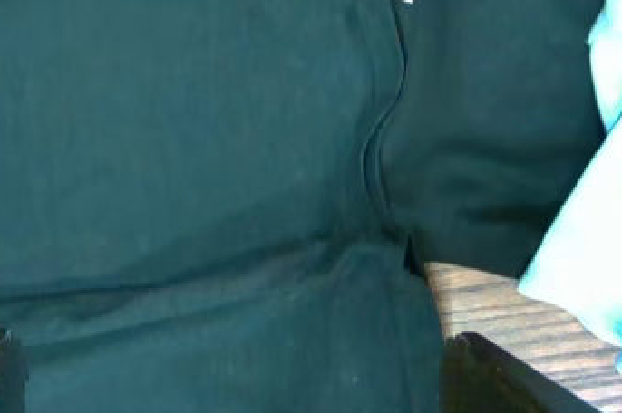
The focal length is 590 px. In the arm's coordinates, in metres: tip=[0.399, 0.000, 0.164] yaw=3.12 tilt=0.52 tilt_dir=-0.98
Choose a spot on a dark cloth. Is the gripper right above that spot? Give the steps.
Dark cloth: pixel (495, 133)
Going straight down, the gripper lands at: (353, 224)
Gap right in the image ≈ 0.056 m
Gap up in the image ≈ 0.040 m
Image right, in the arm's axes = (cos(yaw), sin(yaw)) = (cos(3.12), sin(3.12)) = (-1.000, 0.022)
Image up, in the arm's axes = (-sin(yaw), cos(yaw)) = (-0.022, -1.000)
Move = gap right × image right + gap up × image up = 0.056 × (-1.000, 0.022) + 0.040 × (-0.022, -1.000) = (-0.057, -0.039) m
New position = tip + move = (0.399, 0.000) + (-0.057, -0.039) = (0.342, -0.039) m
Distance to move = √((-0.057)² + (-0.039)²) = 0.069 m
Lined up (within 0.02 m)? 0.069 ≥ 0.02, so no
